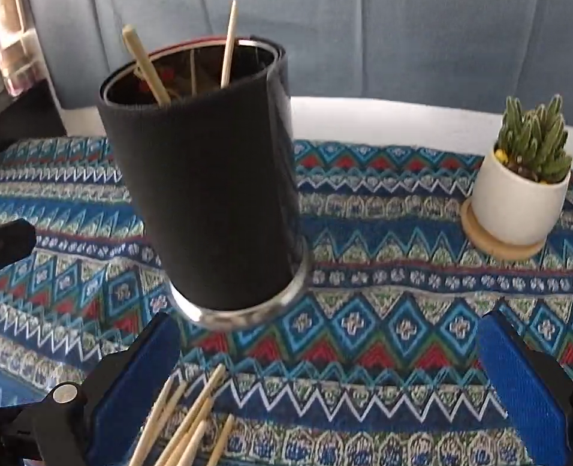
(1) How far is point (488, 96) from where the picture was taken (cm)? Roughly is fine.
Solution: 39 centimetres
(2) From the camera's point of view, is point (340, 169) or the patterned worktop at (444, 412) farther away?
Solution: point (340, 169)
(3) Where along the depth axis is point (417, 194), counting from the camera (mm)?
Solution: 325 millimetres
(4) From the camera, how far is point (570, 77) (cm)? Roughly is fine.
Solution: 33 centimetres
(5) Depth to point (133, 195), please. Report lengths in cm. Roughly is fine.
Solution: 20 centimetres
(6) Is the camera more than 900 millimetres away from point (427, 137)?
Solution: no
